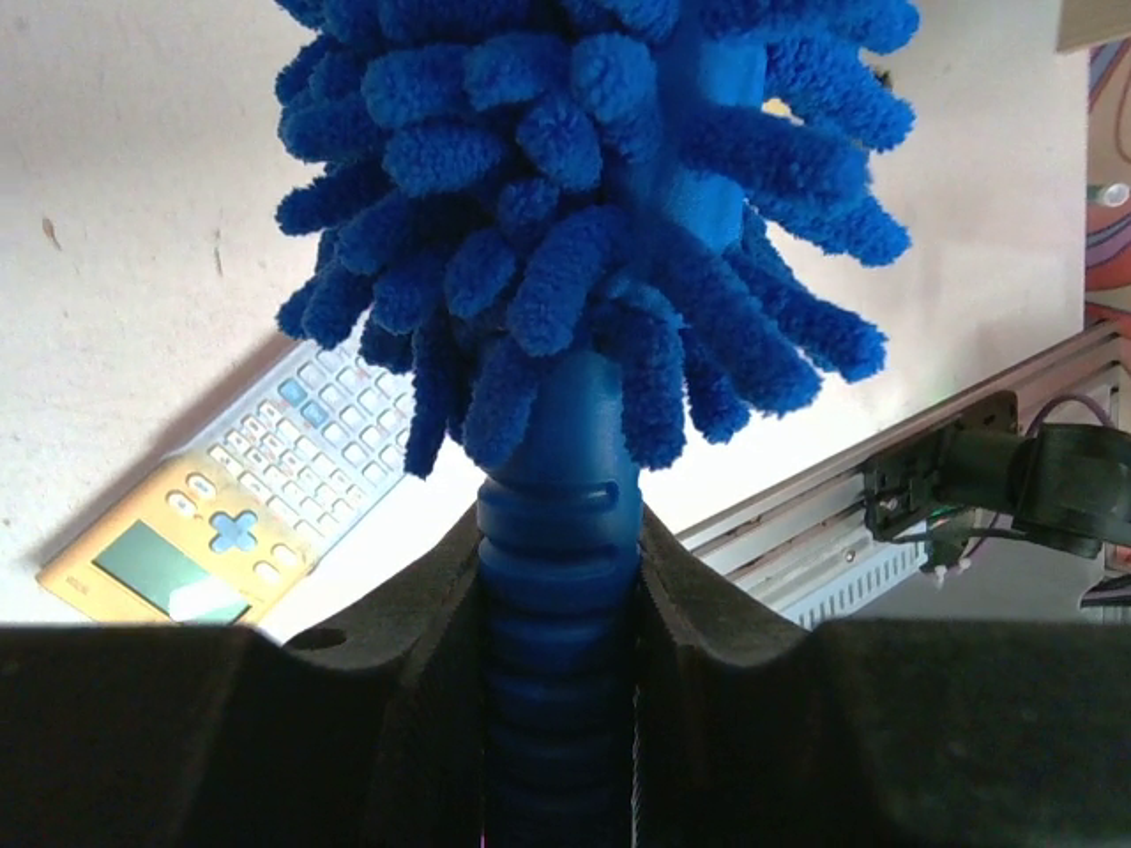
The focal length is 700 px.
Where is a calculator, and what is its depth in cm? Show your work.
Position in the image: (241, 511)
Opposite edges: (189, 441), (307, 572)
Size in the image = sqrt((307 - 189)**2 + (572 - 441)**2) = 176 px
True size ~ 7.6 cm
Depth = focal length * true size / size in the image = 700 * 7.6 / 176 = 30.2 cm
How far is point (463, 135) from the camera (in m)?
0.082
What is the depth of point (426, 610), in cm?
8.4
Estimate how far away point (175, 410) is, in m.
0.286
